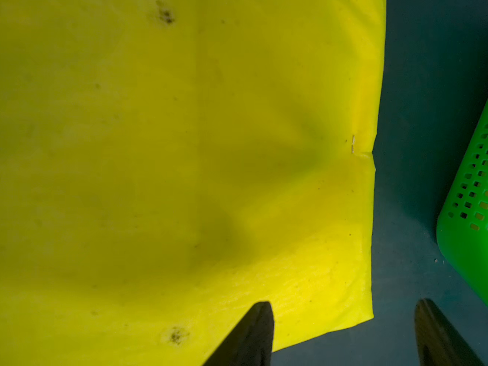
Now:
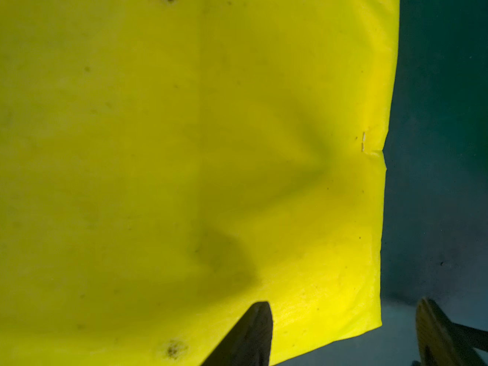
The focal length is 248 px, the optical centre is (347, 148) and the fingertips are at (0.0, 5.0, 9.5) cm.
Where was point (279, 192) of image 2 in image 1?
[271, 192]
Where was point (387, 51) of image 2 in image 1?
[374, 60]
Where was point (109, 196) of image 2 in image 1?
[117, 195]
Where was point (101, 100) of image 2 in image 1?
[109, 112]
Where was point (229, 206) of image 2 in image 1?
[225, 204]
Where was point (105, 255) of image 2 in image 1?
[115, 248]
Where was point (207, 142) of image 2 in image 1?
[205, 146]
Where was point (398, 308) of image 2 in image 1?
[390, 302]
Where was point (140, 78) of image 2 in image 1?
[144, 90]
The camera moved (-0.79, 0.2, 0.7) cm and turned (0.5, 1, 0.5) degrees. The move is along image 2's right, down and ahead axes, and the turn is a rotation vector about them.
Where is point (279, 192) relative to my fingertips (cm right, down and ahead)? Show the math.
Match in image 1: (271, 192)
Lens distortion: small
Without the rotation = (271, 192) rotated by (-0.5, -1, -0.5) degrees = (267, 195)
Disparity in x = 267 − 279 = -12 px
Pixels from centre = 267 − 347 = -80 px
Depth = (focal length × move right − pixels from centre × move ahead) ÷ disparity = (248 × (-0.79) − (-80) × 0.7) ÷ (-12) = (-195.92 − (-56)) ÷ (-12) = -139.92 ÷ (-12) = 11.7 cm
Right of the camera ≈ -3.2 cm
Down from the camera ≈ 1.9 cm
Offset = (right, down, depth) − fingertips = (-3.2, 1.9, 11.7) − (0.0, 5.0, 9.5) = (-3.2, -3.1, 2.2) cm
Between the fingers? no
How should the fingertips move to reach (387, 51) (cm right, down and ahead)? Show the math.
Match in image 1: (374, 60)
Lens distortion: small
Without the rotation = (374, 60) rotated by (-0.5, -1, -0.5) degrees = (369, 62)
Disparity in x = 369 − 387 = -18 px
Pixels from centre = 369 − 347 = 22 px
Depth = (focal length × move right − pixels from centre × move ahead) ÷ disparity = (248 × (-0.79) − 22 × 0.7) ÷ (-18) = (-195.92 − 15.4) ÷ (-18) = -211.32 ÷ (-18) = 11.7 cm
Right of the camera ≈ 1.9 cm
Down from the camera ≈ -4.3 cm
Offset = (right, down, depth) − fingertips = (1.9, -4.3, 11.7) − (0.0, 5.0, 9.5) = (1.9, -9.3, 2.2) cm
Between the fingers? no
